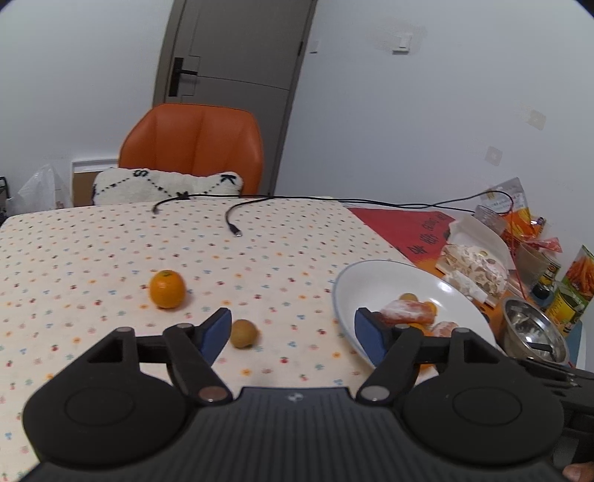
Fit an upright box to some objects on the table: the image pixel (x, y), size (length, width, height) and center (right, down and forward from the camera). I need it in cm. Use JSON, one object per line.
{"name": "small brown round fruit", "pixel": [244, 333], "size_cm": [2.3, 1.7, 2.2], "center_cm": [-4.8, 8.6, 23.5]}
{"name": "orange fruit", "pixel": [167, 288], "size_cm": [3.6, 2.3, 3.3], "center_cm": [-12.9, 5.1, 25.1]}

